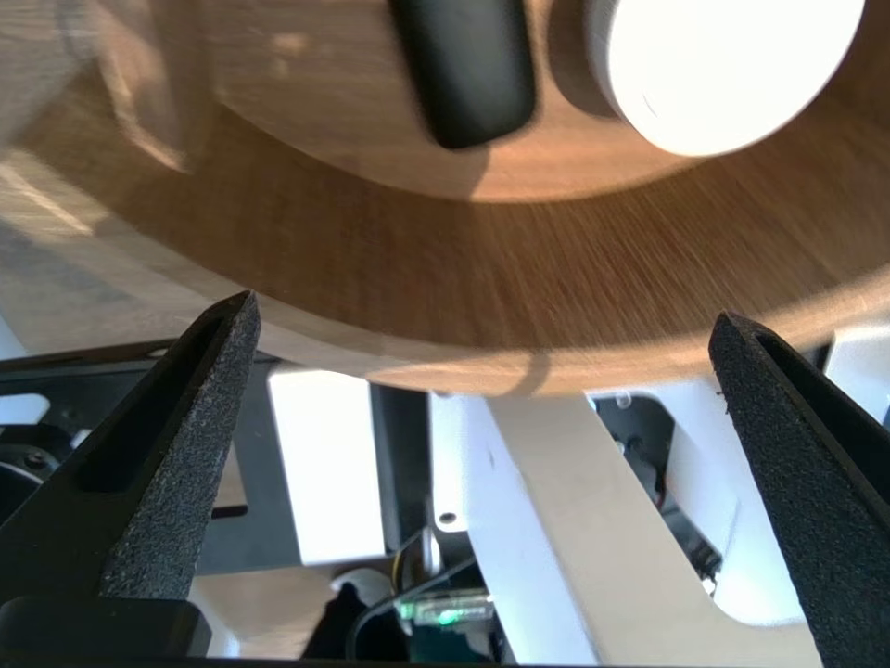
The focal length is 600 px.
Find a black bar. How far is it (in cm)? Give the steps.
Position in the image: (462, 75)
Edge pixels: (410, 77), (532, 58)
Size in the image = sqrt((532 - 410)^2 + (77 - 58)^2) = 123 px
True size: about 4.6 cm
Distance from the camera = focal length * true size / size in the image = 600 * 4.6 / 123 = 22.4 cm
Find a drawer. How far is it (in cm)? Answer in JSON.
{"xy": [494, 279], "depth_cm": 22.5}
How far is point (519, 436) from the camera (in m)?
0.242
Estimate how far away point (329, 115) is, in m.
0.242
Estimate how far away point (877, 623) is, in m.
0.073
